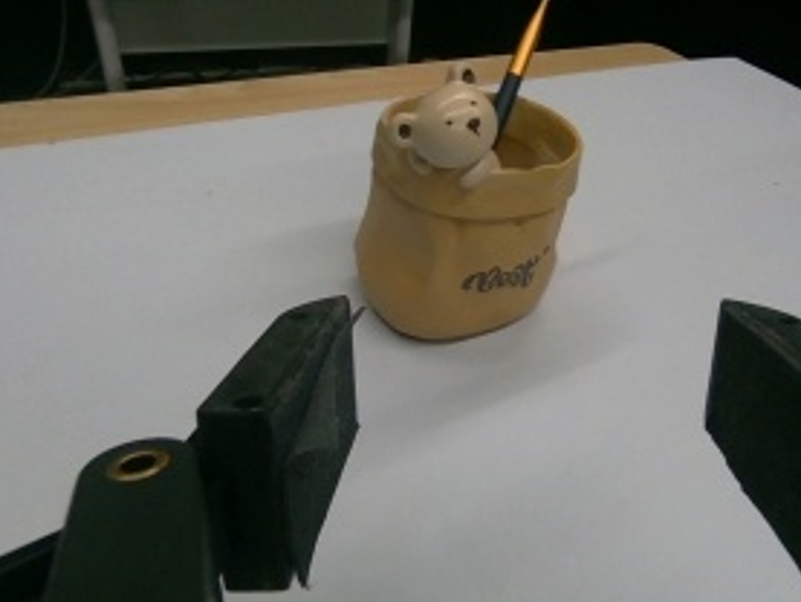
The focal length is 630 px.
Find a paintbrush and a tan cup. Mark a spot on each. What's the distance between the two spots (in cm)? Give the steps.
Paintbrush: pixel (507, 94), depth ≈ 25.2 cm
Tan cup: pixel (455, 247), depth ≈ 22.4 cm
Offset across the image ≈ 6.8 cm
Depth offset = 25.2 - 22.4 = 2.8 cm
Distance = √(offset across the image² + depth offset²) = √(6.8² + 2.8²) = 7.4 cm
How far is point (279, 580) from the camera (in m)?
0.075
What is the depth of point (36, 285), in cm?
24.5
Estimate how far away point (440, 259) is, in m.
0.227
